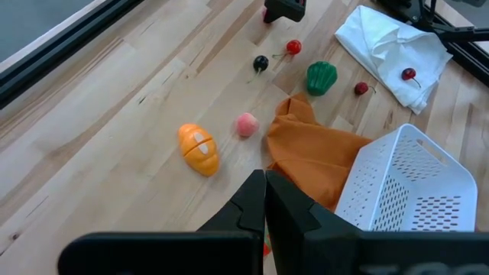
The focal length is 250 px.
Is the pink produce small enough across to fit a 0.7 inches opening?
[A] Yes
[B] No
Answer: B
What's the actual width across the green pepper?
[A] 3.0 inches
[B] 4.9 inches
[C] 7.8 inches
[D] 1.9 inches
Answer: D
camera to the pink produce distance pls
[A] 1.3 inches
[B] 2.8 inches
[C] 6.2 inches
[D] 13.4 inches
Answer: D
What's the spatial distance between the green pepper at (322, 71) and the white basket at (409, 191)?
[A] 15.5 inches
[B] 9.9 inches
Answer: B
